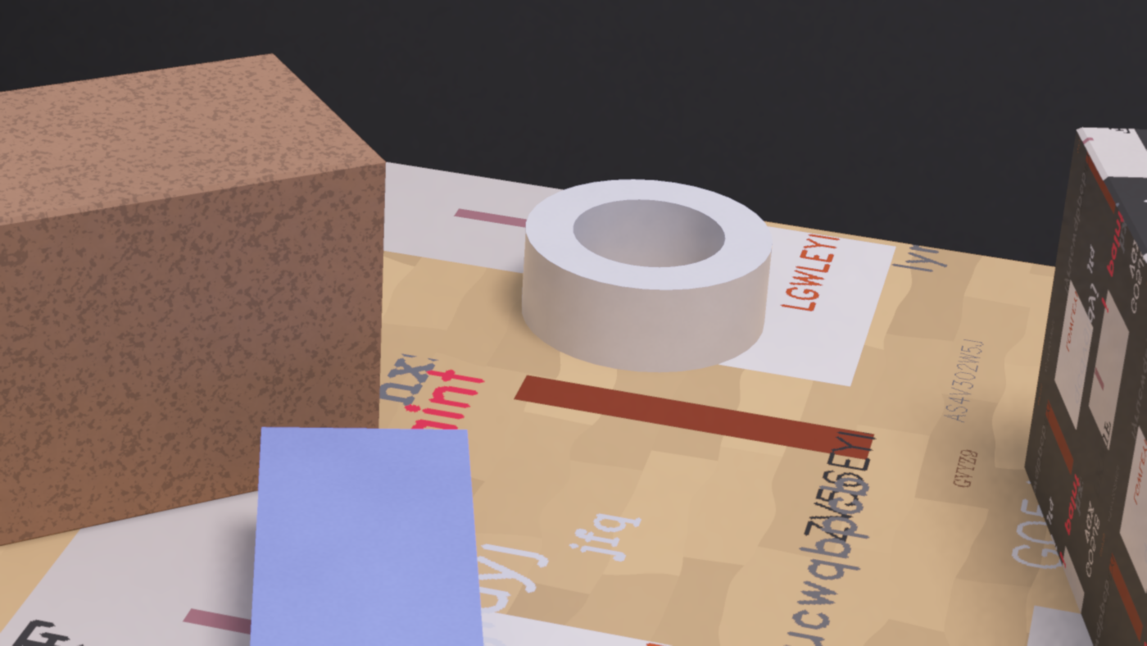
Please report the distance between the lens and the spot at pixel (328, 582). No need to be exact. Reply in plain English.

By my estimate, the spot at pixel (328, 582) is 18 in from the camera.

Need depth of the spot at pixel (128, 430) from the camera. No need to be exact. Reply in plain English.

The distance from the camera to the spot at pixel (128, 430) is 20 in.

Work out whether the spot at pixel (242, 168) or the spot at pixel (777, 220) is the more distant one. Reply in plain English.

In terms of distance to the camera, between the spot at pixel (242, 168) and the spot at pixel (777, 220) the larger belongs to the spot at pixel (777, 220).

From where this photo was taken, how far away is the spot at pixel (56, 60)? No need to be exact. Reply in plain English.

The picture puts the spot at pixel (56, 60) at a depth of 36 in.

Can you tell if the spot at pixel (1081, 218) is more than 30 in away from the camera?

no

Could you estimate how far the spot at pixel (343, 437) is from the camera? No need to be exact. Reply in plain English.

The depth at the spot at pixel (343, 437) is 19 in.

